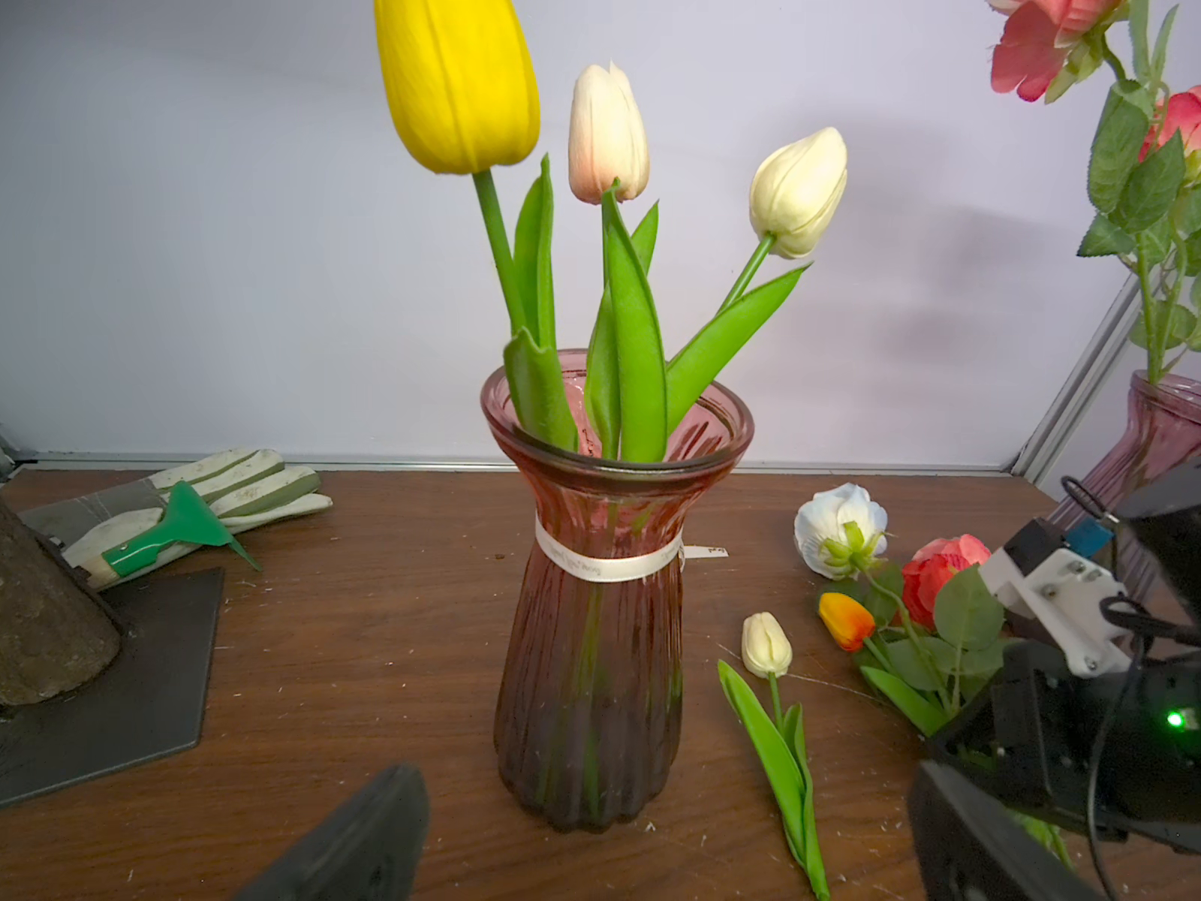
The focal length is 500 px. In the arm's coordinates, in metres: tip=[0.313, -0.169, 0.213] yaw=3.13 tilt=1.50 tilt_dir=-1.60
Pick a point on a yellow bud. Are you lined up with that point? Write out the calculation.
Yellow bud: pixel (458, 70)
Spot straight below the gripper: below the image
Error right in the image ≈ -0.064 m
Error up in the image ≈ 0.085 m
Image right, in the arm's axes = (cos(yaw), sin(yaw)) = (cos(3.13), sin(3.13)) = (-1.000, 0.012)
Image up, in the arm's axes = (-sin(yaw), cos(yaw)) = (-0.012, -1.000)
Move = error right × image right + error up × image up = -0.064 × (-1.000, 0.012) + 0.085 × (-0.012, -1.000) = (0.063, -0.086) m
Goal = tip + move = (0.313, -0.169) + (0.063, -0.086) = (0.376, -0.255) m
Length of the move = √(0.063² + (-0.086)²) = 0.107 m
Lined up (within 0.02 m)? 0.107 ≥ 0.02, so no
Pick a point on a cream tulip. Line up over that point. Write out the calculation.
Cream tulip: pixel (608, 148)
Spot straight below the gripper: below the image
Error right in the image ≈ -0.037 m
Error up in the image ≈ 0.177 m
Image right, in the arm's axes = (cos(yaw), sin(yaw)) = (cos(3.13), sin(3.13)) = (-1.000, 0.012)
Image up, in the arm's axes = (-sin(yaw), cos(yaw)) = (-0.012, -1.000)
Move = error right × image right + error up × image up = -0.037 × (-1.000, 0.012) + 0.177 × (-0.012, -1.000) = (0.035, -0.177) m
Goal = tip + move = (0.313, -0.169) + (0.035, -0.177) = (0.348, -0.346) m
Length of the move = √(0.035² + (-0.177)²) = 0.180 m
Lined up before moving (within 0.02 m)? 0.180 ≥ 0.02, so no
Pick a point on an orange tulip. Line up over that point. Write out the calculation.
Orange tulip: pixel (848, 621)
Spot straight below the gripper: below the image
Error right in the image ≈ 0.178 m
Error up in the image ≈ 0.233 m
Image right, in the arm's axes = (cos(yaw), sin(yaw)) = (cos(3.13), sin(3.13)) = (-1.000, 0.012)
Image up, in the arm's axes = (-sin(yaw), cos(yaw)) = (-0.012, -1.000)
Move = error right × image right + error up × image up = 0.178 × (-1.000, 0.012) + 0.233 × (-0.012, -1.000) = (-0.181, -0.231) m
Goal = tip + move = (0.313, -0.169) + (-0.181, -0.231) = (0.132, -0.400) m
Length of the move = √((-0.181)² + (-0.231)²) = 0.293 m
Lined up before moving (within 0.02 m)? 0.293 ≥ 0.02, so no
